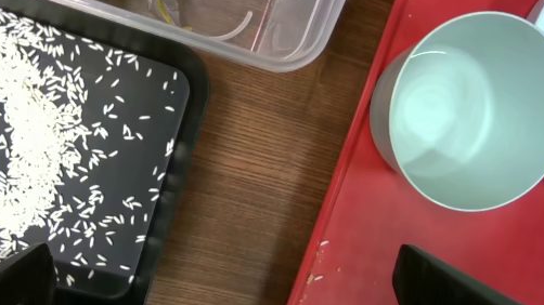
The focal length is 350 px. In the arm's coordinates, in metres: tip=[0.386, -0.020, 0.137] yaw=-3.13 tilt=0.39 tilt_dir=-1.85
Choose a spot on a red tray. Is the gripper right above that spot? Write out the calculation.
Red tray: at (506, 244)
Going straight down, the gripper lands at: (200, 169)
Gap right in the image ≈ 0.240 m
Gap up in the image ≈ -0.063 m
Image right, in the arm's axes = (cos(yaw), sin(yaw)) = (cos(-3.13), sin(-3.13)) = (-1.000, -0.012)
Image up, in the arm's axes = (-sin(yaw), cos(yaw)) = (0.012, -1.000)
Move = gap right * image right + gap up * image up = 0.240 * (-1.000, -0.012) + (-0.063) * (0.012, -1.000) = (-0.241, 0.060) m
New position = tip + move = (0.386, -0.020) + (-0.241, 0.060) = (0.145, 0.040) m
Distance to move = sqrt((-0.241)^2 + 0.060^2) = 0.248 m
Lined up (within 0.02 m)? 0.248 >= 0.02, so no
